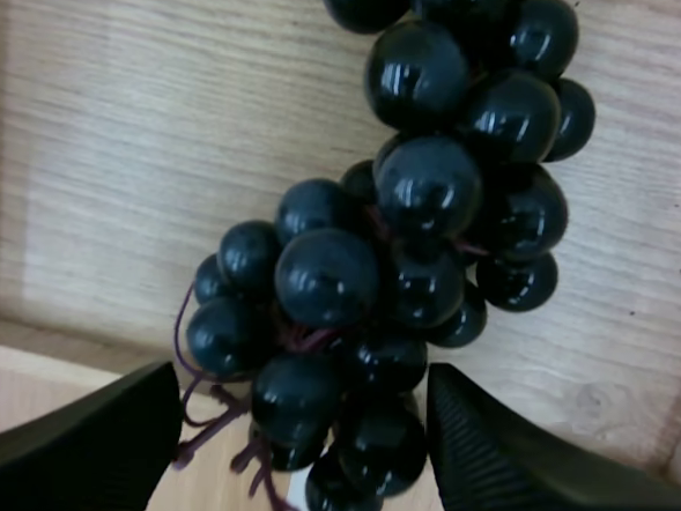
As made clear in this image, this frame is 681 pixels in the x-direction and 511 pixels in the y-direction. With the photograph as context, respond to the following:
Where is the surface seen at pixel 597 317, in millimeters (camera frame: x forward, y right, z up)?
(141, 83, -20)

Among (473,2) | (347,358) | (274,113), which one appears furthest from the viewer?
(274,113)

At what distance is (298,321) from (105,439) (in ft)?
0.139

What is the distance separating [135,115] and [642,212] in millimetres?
158

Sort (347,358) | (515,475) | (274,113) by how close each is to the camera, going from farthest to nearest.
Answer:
1. (274,113)
2. (347,358)
3. (515,475)

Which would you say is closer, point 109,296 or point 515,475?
point 515,475

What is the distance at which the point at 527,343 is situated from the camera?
14.5 cm

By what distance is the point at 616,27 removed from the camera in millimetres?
123

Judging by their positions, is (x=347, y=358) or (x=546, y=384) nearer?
(x=347, y=358)

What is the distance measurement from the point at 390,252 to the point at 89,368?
10.8 centimetres

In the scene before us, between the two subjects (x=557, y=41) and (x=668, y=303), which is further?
(x=668, y=303)

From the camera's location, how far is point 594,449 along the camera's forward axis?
5.94 inches

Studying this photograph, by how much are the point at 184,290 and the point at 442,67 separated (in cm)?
10.8

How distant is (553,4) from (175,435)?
134 millimetres

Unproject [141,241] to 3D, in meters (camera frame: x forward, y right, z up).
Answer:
(0.148, -0.065, 0.005)

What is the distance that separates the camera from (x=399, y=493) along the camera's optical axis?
101 mm

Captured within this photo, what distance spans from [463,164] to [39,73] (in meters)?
0.134

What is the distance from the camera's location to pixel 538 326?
143 millimetres

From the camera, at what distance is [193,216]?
14.5 centimetres

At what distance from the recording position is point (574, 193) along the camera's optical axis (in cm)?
13.4

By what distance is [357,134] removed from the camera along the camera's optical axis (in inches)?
5.34

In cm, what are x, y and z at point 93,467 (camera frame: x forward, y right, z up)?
(8.0, -4.4, -3.8)

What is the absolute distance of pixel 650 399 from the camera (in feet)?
0.476
